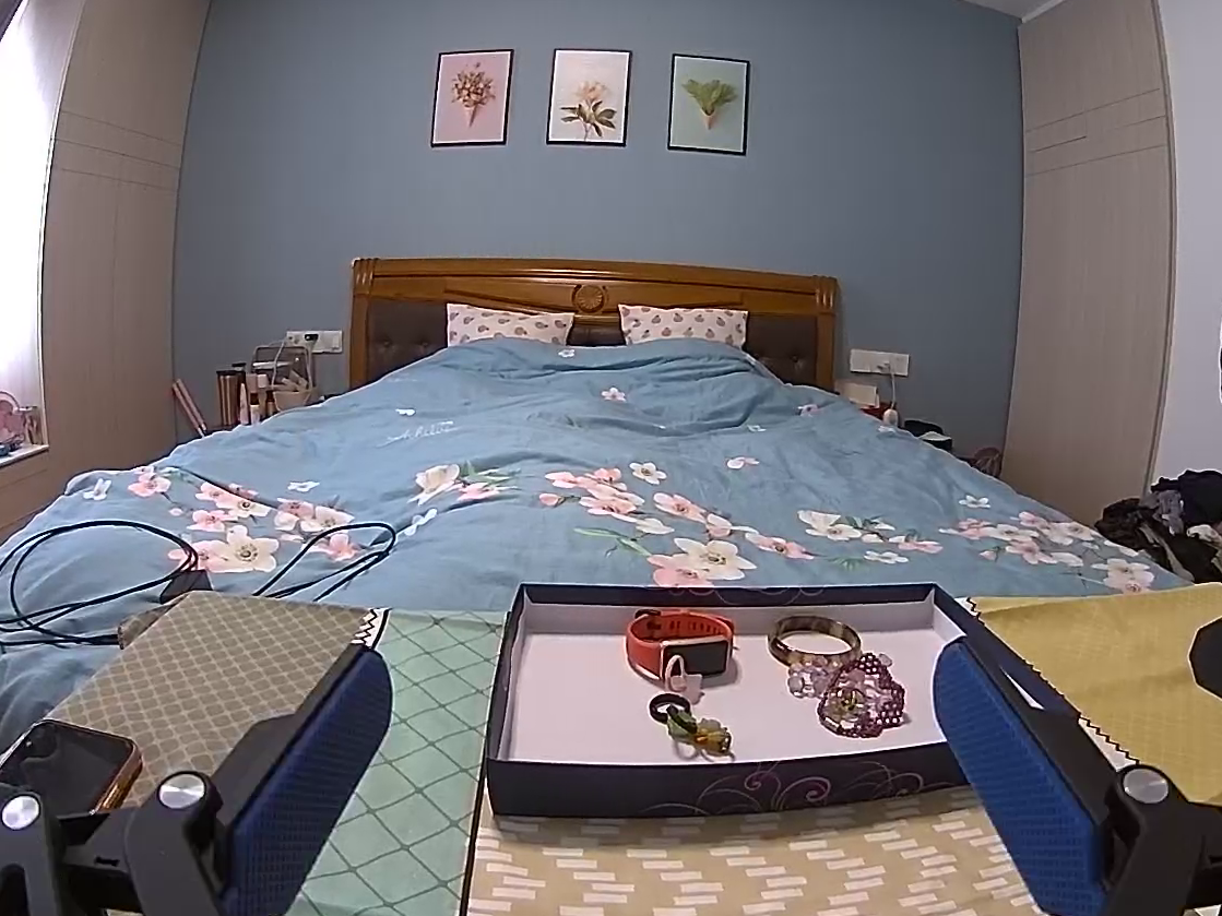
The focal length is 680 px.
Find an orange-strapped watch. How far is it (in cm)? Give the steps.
Location: (655, 651)
Edge pixels: (626, 647), (732, 647)
Span in the image = 732 - 626 = 106 px
Physical span ≈ 6.3 cm
Distance = focal length × physical span / span in the image = 680 × 6.3 / 106 = 40.4 cm
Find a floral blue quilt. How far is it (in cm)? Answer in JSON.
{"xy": [674, 464], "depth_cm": 116.6}
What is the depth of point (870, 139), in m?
2.38
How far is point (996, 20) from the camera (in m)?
2.27
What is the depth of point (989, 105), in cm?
236.3
